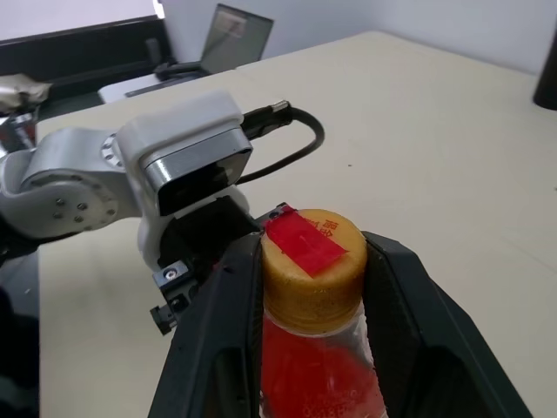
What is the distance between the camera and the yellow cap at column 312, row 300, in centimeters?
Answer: About 8.4 centimeters
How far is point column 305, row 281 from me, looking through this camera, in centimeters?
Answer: About 8.2 centimeters
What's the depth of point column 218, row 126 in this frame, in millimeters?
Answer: About 133 millimeters
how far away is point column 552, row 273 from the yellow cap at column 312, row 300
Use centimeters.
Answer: About 32.0 centimeters
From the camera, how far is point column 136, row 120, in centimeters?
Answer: About 12.8 centimeters
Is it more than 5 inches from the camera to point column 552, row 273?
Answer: Yes
